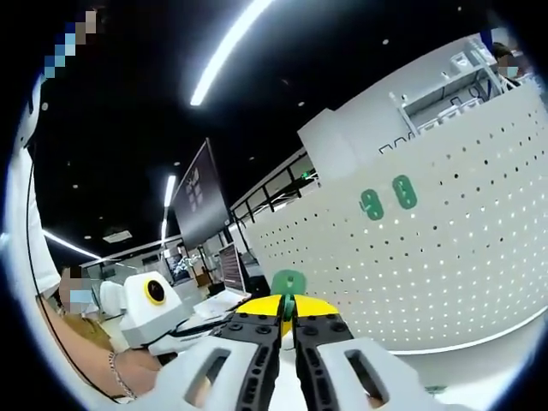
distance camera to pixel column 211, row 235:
71.0 cm.
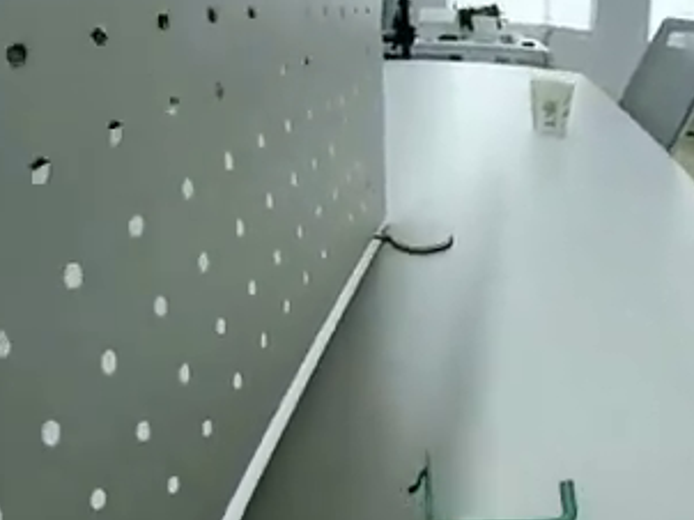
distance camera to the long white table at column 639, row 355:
24.2 cm.
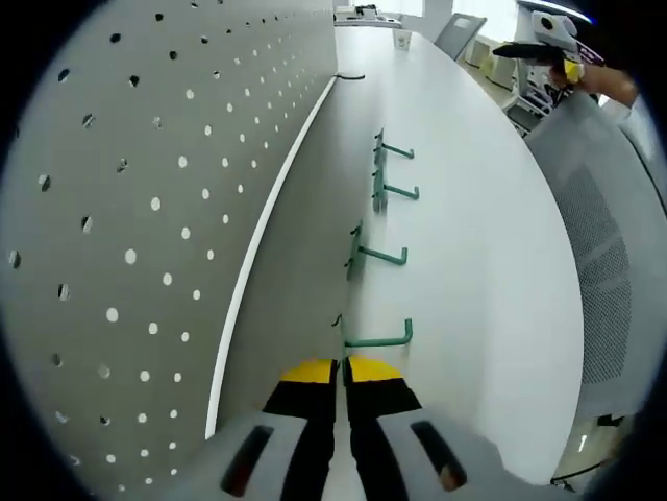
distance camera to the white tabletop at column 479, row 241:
16.6 cm.
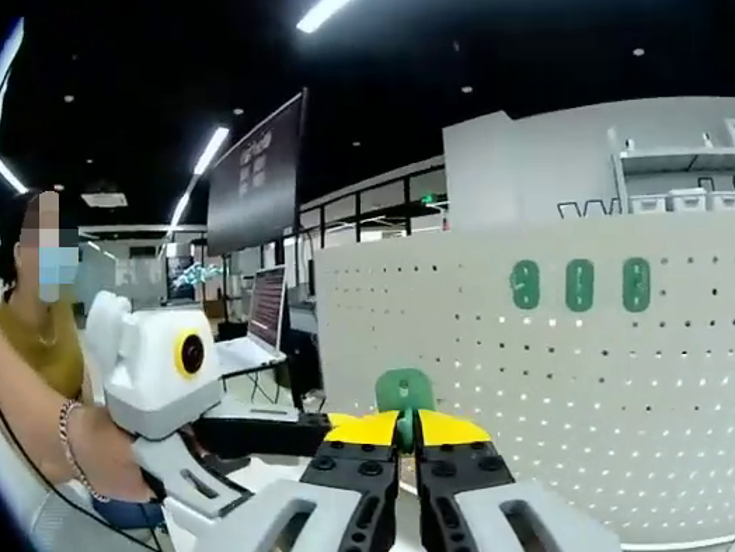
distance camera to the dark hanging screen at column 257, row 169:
72.6 cm.
